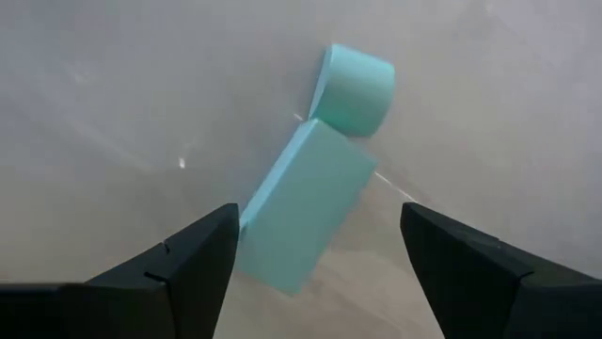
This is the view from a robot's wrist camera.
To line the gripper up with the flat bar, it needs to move 1.0 cm left.
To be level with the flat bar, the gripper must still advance 1.5 cm.
